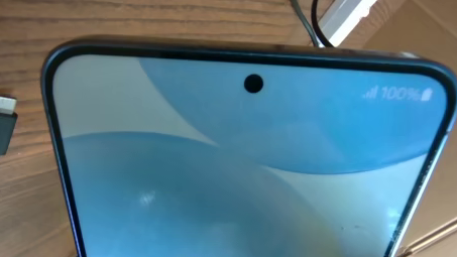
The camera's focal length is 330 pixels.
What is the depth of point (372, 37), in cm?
72.7
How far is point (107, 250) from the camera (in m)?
0.076
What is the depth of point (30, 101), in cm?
14.9
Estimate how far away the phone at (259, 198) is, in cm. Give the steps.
True size ≈ 7.4 cm
Opposite edges: (66, 198), (419, 198)
Size in the image = 419 - 66 = 353 px
Distance from the camera = focal length × true size / size in the image = 330 × 7.4 / 353 = 6.9 cm
